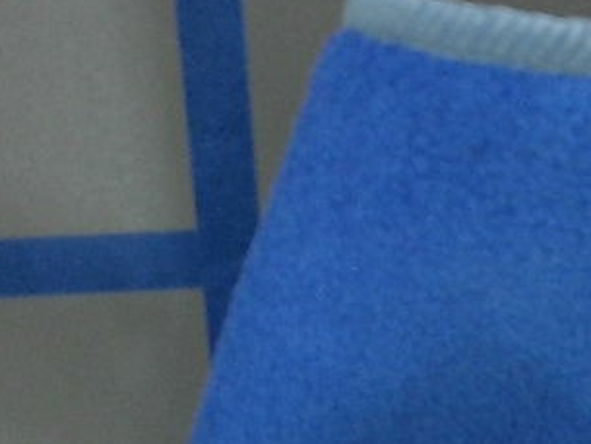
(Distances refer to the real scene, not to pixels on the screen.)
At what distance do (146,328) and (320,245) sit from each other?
0.151ft

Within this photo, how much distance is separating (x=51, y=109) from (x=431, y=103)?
0.211ft

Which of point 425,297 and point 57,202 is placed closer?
point 425,297

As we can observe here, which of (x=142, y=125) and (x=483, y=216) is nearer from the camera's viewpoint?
(x=483, y=216)

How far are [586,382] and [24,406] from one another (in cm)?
9.4

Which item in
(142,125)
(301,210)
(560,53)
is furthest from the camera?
(142,125)

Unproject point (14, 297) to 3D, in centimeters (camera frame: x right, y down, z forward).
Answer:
(-4.6, 1.2, 15.2)

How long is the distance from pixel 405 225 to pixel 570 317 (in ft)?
0.087

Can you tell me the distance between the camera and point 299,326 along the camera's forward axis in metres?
0.125

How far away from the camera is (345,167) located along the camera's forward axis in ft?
0.373

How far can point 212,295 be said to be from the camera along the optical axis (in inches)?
5.90

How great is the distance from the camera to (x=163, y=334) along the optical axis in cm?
15.3

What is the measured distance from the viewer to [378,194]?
0.369 feet

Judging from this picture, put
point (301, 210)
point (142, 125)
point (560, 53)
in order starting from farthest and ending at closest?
1. point (142, 125)
2. point (301, 210)
3. point (560, 53)

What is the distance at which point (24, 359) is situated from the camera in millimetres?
155

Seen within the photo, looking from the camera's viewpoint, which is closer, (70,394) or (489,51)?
(489,51)

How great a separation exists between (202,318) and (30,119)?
1.65 inches

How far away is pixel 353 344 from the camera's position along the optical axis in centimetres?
12.3

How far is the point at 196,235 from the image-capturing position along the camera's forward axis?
0.481 ft

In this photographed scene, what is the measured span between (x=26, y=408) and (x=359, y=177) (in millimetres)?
80

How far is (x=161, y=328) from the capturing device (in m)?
0.152

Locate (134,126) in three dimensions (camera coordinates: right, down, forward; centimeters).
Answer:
(-2.5, -1.5, 14.2)

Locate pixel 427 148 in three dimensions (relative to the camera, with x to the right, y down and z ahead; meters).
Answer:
(0.016, -0.009, 0.108)
